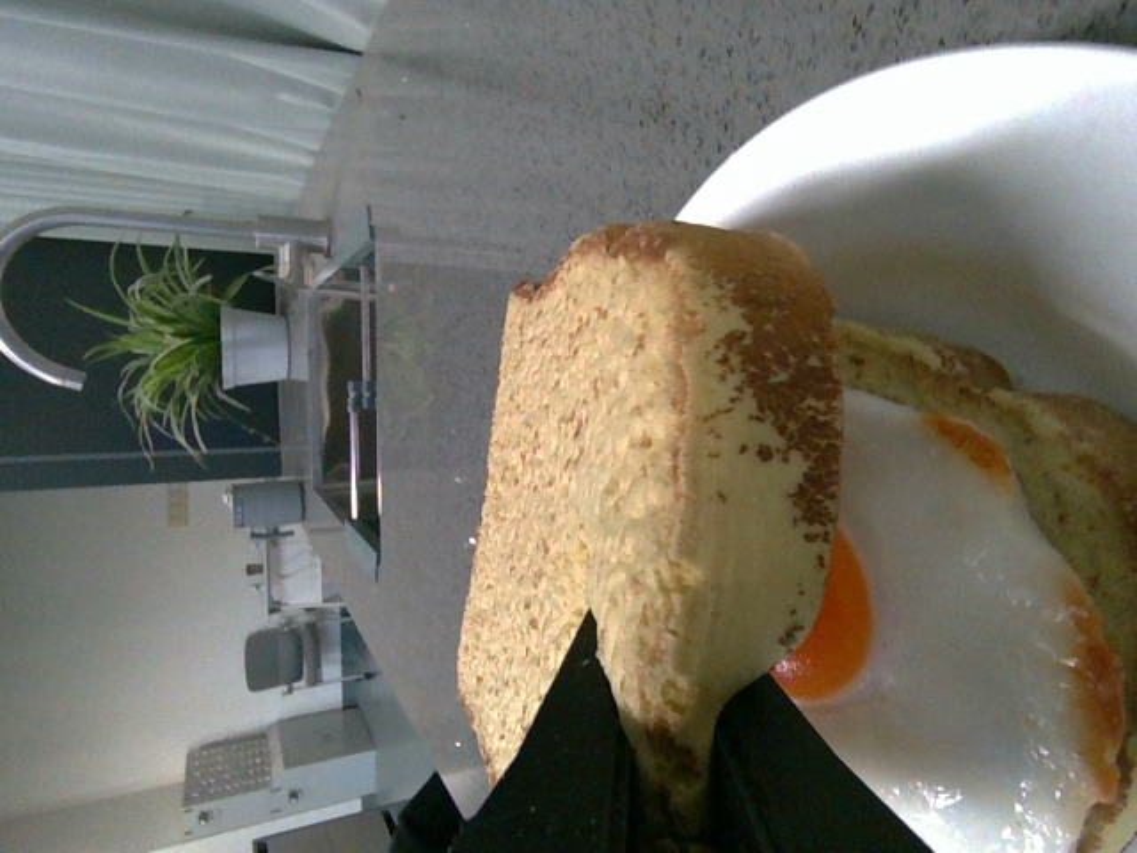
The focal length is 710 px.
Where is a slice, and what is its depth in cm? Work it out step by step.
Pixel: (656, 516)
Edge pixels: (626, 734), (698, 225)
Size in the image = sqrt((698 - 626)**2 + (734 - 225)**2) = 514 px
Real size ~ 5.5 cm
Depth = focal length * real size / size in the image = 710 * 5.5 / 514 = 7.6 cm
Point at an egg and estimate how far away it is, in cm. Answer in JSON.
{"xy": [944, 622], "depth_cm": 11.2}
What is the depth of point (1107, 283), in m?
0.11
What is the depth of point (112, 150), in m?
0.95
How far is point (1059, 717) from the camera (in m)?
0.10
